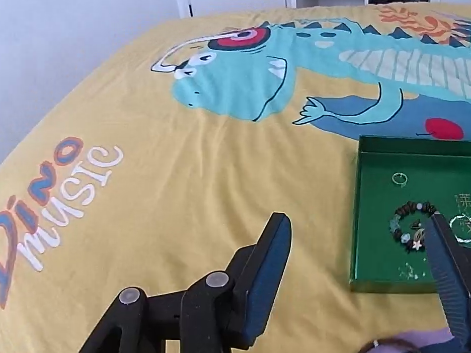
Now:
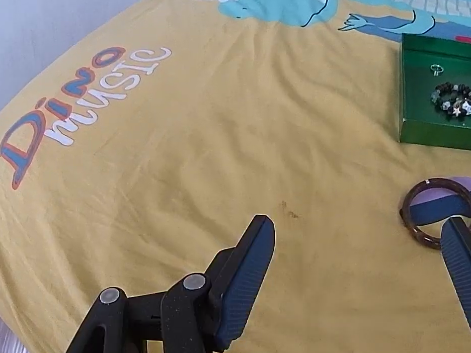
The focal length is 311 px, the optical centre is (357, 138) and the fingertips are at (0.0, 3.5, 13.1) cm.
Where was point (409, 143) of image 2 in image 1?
[361, 293]
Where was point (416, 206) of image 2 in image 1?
out of view
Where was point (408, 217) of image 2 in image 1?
out of view
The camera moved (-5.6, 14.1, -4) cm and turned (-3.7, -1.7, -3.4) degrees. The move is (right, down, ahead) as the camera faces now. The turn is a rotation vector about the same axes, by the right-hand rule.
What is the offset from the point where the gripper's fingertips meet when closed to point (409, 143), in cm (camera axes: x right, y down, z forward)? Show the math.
Same point in image 1: (361, 293)
Lens distortion: too large to triangulate
Depth ≈ 35.5 cm
Right of the camera = (x − centre x) × depth / focal length = (409 − 357) × 35.5 / 311 = 5.9 cm
Down from the camera = (y − centre y) × depth / focal length = (143 − 138) × 35.5 / 311 = 0.6 cm
Offset = (right, down, depth) − fingertips = (5.9, 0.6, 35.5) − (0.0, 3.5, 13.1) = (5.9, -2.9, 22.4) cm
Between the fingers? no
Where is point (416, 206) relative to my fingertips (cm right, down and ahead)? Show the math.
Same point in image 1: out of view, so can't triangulate
Depth ≈ 29.6 cm
Right of the camera ≈ 5.8 cm
Down from the camera ≈ 6.7 cm
Offset = (right, down, depth) − fingertips = (5.8, 6.7, 29.6) − (0.0, 3.5, 13.1) = (5.8, 3.2, 16.5) cm
Between the fingers? no
